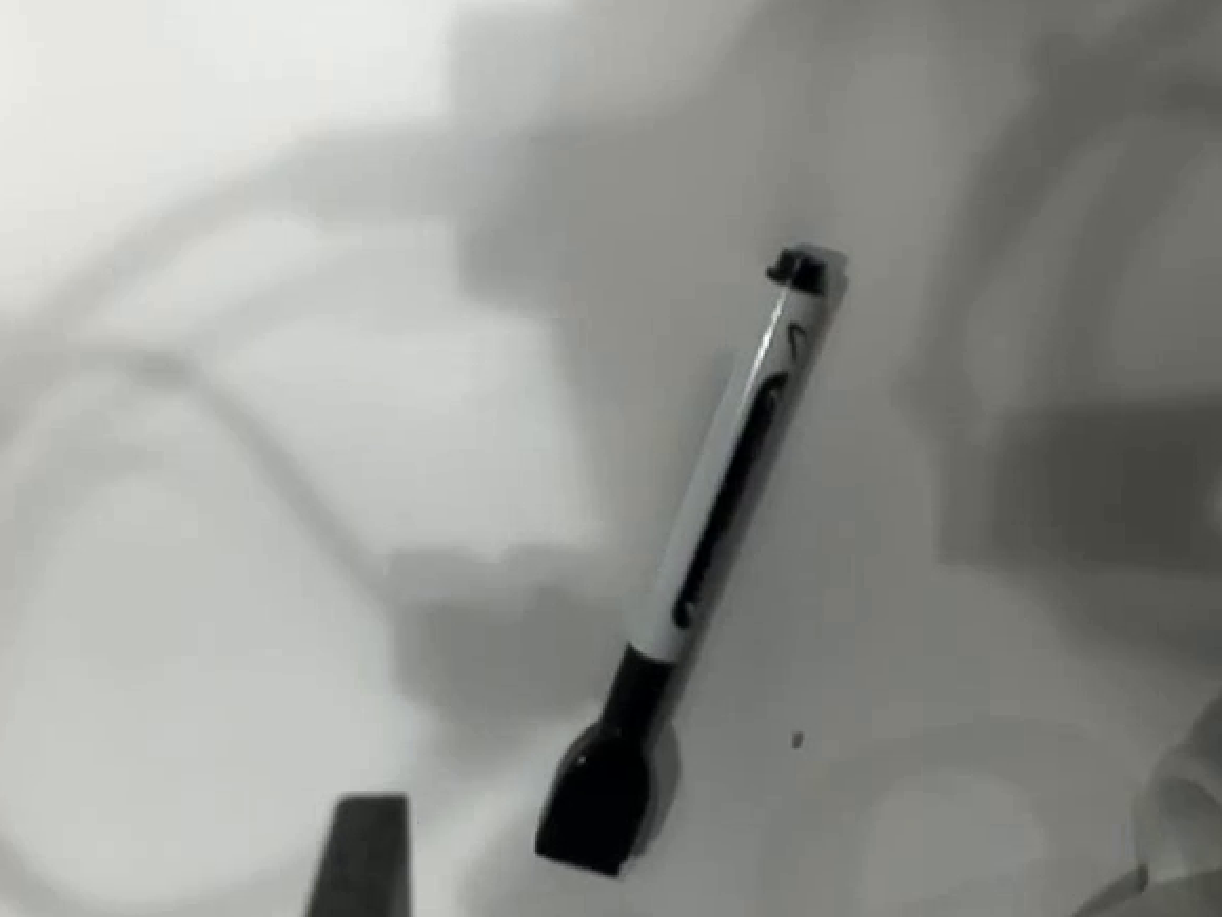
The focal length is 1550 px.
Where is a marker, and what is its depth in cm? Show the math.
Pixel: (597, 806)
Opposite edges: (579, 865), (804, 244)
Size in the image = sqrt((804 - 579)^2 + (865 - 244)^2) = 661 px
Physical size: about 12.1 cm
Depth = focal length * physical size / size in the image = 1550 * 12.1 / 661 = 28.4 cm
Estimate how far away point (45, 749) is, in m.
0.30
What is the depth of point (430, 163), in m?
0.26
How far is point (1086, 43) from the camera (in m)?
0.25
